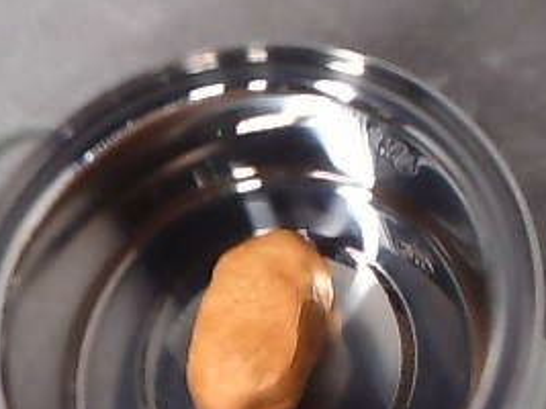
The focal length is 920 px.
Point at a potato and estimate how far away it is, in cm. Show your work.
Position in the image: (262, 315)
Edges: (198, 310), (321, 348)
Size in the image = sqrt((321 - 198)^2 + (348 - 310)^2) = 129 px
Actual size: about 5.5 cm
Depth = focal length * actual size / size in the image = 920 * 5.5 / 129 = 39.2 cm
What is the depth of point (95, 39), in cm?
64.2
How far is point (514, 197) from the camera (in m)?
0.360
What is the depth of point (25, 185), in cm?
40.0
